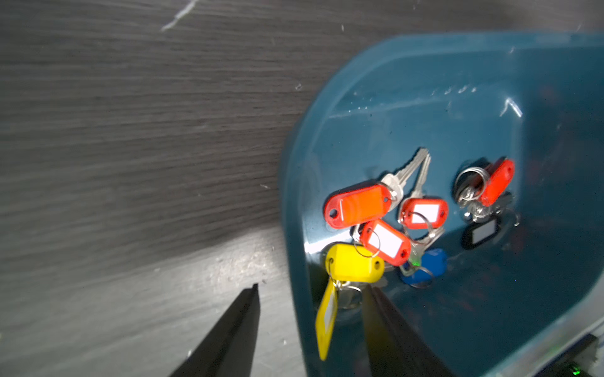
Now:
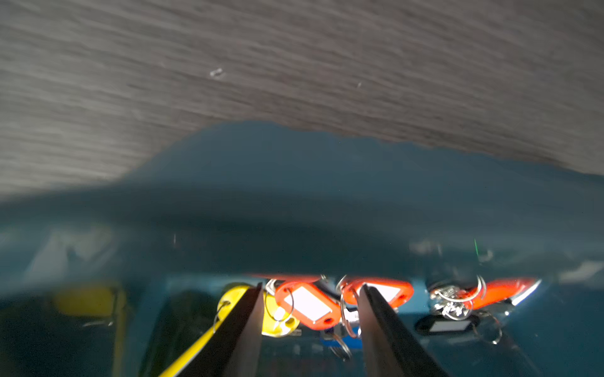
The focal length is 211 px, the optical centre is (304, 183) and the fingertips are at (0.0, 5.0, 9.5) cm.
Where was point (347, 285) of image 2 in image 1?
[405, 211]
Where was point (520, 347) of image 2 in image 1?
[538, 220]
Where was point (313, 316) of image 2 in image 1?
[391, 253]
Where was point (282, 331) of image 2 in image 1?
[375, 276]
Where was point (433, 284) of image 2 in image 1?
[456, 192]
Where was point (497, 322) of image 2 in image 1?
[511, 210]
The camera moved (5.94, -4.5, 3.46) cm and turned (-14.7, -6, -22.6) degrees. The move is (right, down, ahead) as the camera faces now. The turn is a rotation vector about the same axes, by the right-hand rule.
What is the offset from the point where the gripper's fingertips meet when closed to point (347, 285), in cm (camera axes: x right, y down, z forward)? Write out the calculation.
In image 1: (405, 211)
Lens distortion: small
Corrected for the turn = (405, 211) rotated by (14.7, 6, 22.6) degrees = (421, 200)
Disparity in y = 200 - 285 = -85 px
Pixels from centre = 200 - 183 = 17 px
Depth = (focal length * move down - pixels from centre * move ahead) / disparity = (211 * (-4.5) - 17 * 3.46) / (-85) = (-949.5 - 58.82) / (-85) = -1008.32 / (-85) = 11.9 cm
Right of the camera ~ 2.4 cm
Down from the camera ~ 5.4 cm
From the fingertips = (right, down, depth) - fingertips = (2.4, 5.4, 11.9) - (0.0, 5.0, 9.5) = (2.4, 0.4, 2.4) cm
Between the fingers? no
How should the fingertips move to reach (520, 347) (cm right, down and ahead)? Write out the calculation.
In image 1: (538, 220)
Lens distortion: small, but non-square pixels can throw off triangulation
Depth by eye ~ 14.1 cm
Right of the camera ~ 14.4 cm
Down from the camera ~ 10.3 cm
From the fingertips = (right, down, depth) - fingertips = (14.4, 10.3, 14.1) - (0.0, 5.0, 9.5) = (14.4, 5.3, 4.6) cm
Between the fingers? no
